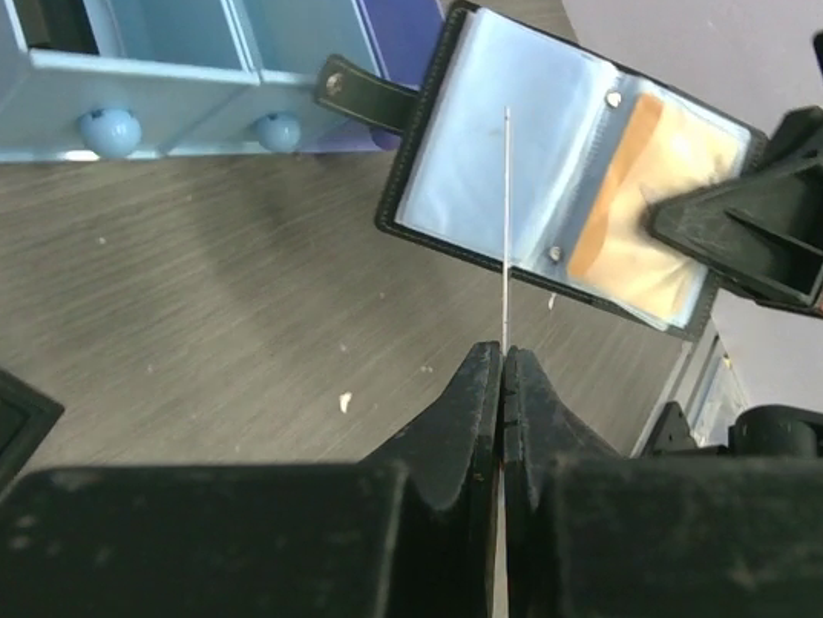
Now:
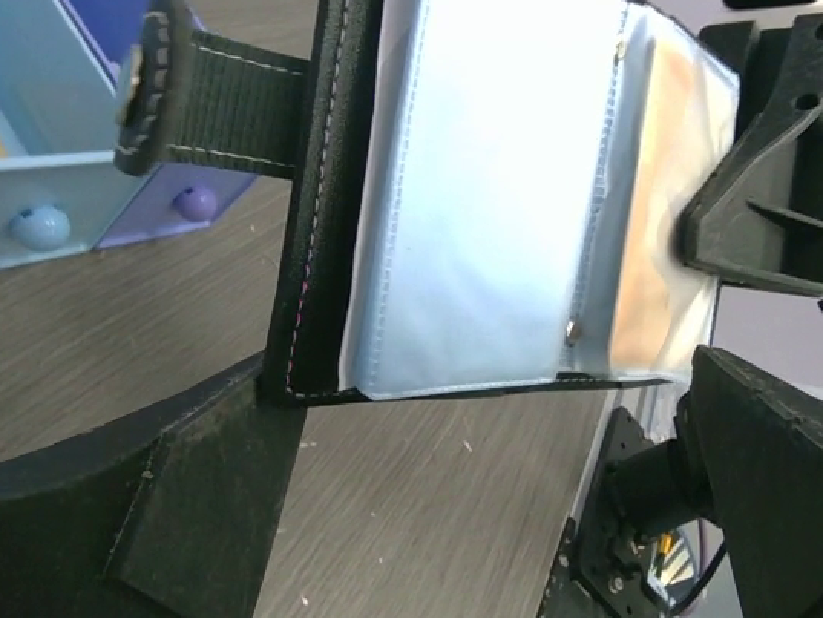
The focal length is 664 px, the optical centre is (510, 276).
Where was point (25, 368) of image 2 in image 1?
[234, 247]
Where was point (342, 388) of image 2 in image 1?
moved
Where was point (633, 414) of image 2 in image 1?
[682, 412]
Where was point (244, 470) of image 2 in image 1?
on the gripper
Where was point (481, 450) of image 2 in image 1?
hidden
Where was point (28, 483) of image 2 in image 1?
on the gripper
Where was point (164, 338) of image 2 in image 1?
[335, 245]
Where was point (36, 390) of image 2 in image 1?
[239, 267]
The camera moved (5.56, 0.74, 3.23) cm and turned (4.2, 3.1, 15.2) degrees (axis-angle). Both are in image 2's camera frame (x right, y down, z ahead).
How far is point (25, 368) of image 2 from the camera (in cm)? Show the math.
In image 1: (234, 247)
Lens distortion: small
With the camera's turn undone = (234, 247) rotated by (-4.2, -3.1, -15.2) degrees = (199, 375)
Shift in x = 199 - 25 = 174 px
Pixels from centre = 199 - 510 = -311 px
Depth = (focal length * move right - pixels from centre * move ahead) / shift = (664 * 5.56 - (-311) * 3.23) / 174 = (3691.84 - (-1004.53)) / 174 = 4696.37 / 174 = 27.0 cm
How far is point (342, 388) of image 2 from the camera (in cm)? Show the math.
In image 1: it moved, so can't triangulate
Depth by eye ~ 12.0 cm
